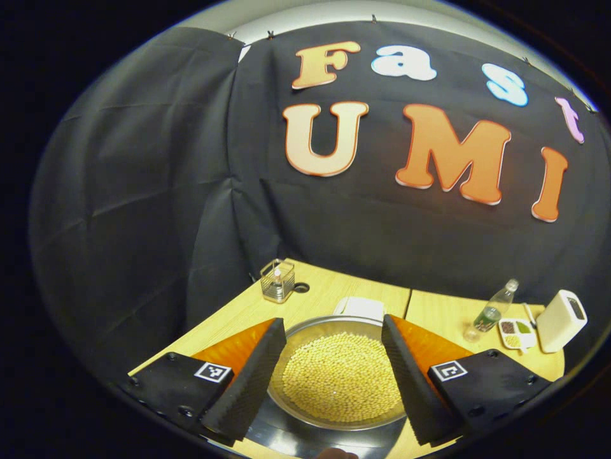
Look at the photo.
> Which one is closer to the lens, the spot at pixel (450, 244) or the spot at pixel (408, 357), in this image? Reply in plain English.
That's the spot at pixel (408, 357).
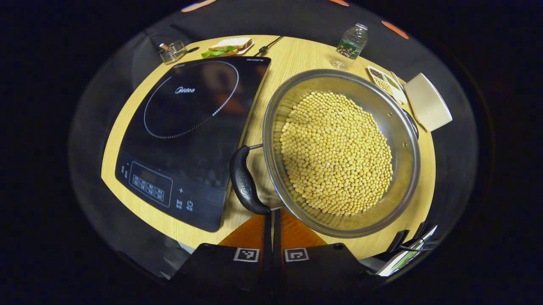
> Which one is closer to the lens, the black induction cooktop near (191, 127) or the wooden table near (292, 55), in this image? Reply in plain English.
That's the black induction cooktop.
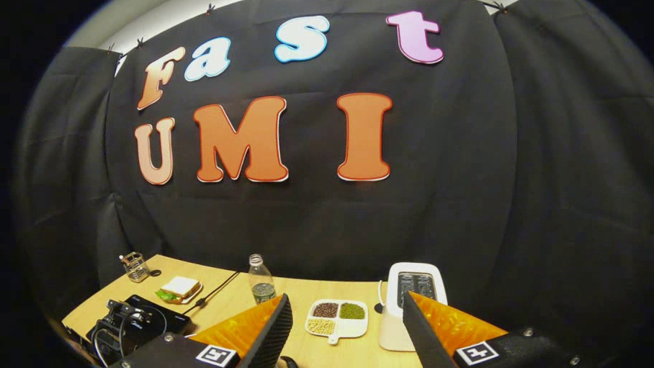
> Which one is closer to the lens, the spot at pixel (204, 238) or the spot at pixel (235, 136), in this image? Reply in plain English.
That's the spot at pixel (235, 136).
